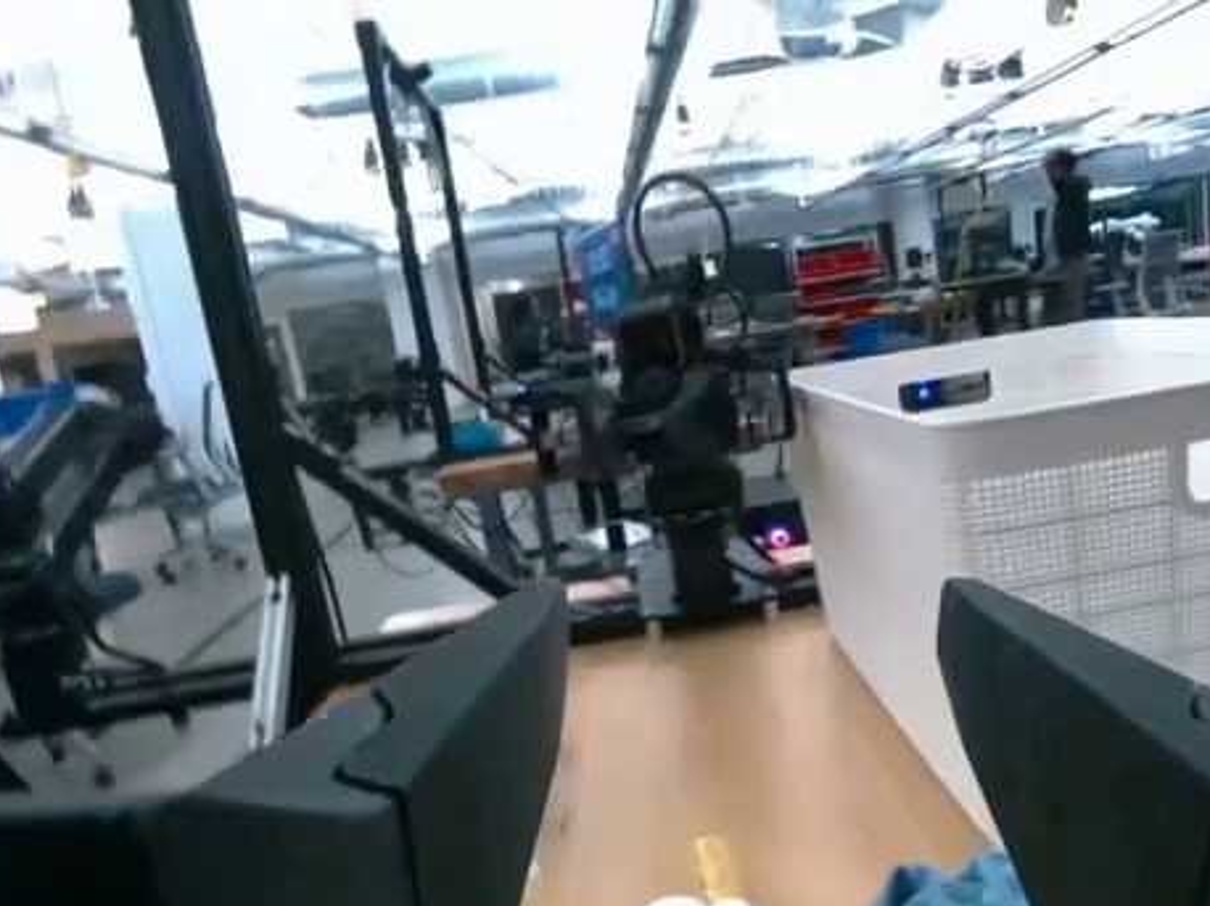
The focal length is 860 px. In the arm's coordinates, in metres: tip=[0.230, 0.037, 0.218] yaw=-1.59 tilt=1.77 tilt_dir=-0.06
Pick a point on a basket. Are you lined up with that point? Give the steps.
Basket: at (1142, 503)
Going straight down, the gripper lands: below the picture
Error right in the picture ≈ 0.174 m
Error up in the picture ≈ 0.247 m
Picture right, in the arm's axes = (cos(yaw), sin(yaw)) = (cos(-1.59), sin(-1.59)) = (-0.019, -1.000)
Picture up, in the arm's axes = (-sin(yaw), cos(yaw)) = (1.000, -0.019)
Move = error right · picture right + error up · picture up = 0.174 · (-0.019, -1.000) + 0.247 · (1.000, -0.019) = (0.244, -0.179) m
Target = tip + move = (0.230, 0.037) + (0.244, -0.179) = (0.474, -0.142) m
Length of the move = √(0.244² + (-0.179)²) = 0.303 m
Lined up (within 0.02 m)? 0.303 ≥ 0.02, so no
